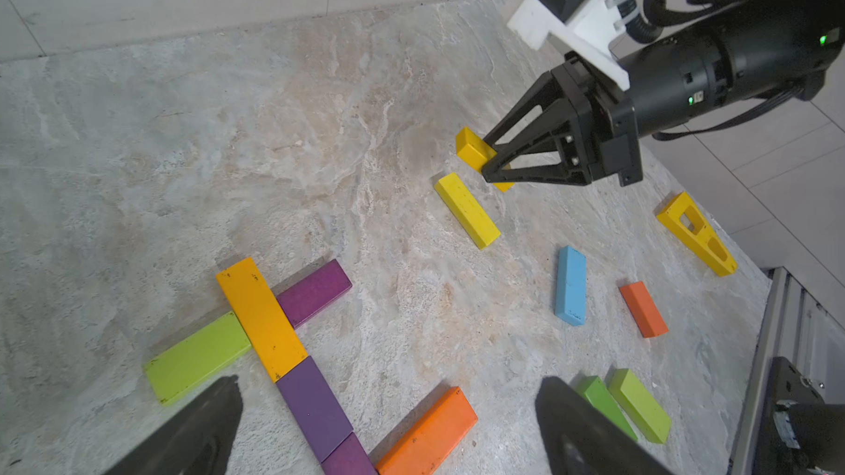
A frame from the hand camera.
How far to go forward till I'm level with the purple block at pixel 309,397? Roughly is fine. 0.08 m
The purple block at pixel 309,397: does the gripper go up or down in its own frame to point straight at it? down
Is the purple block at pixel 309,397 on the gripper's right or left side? left
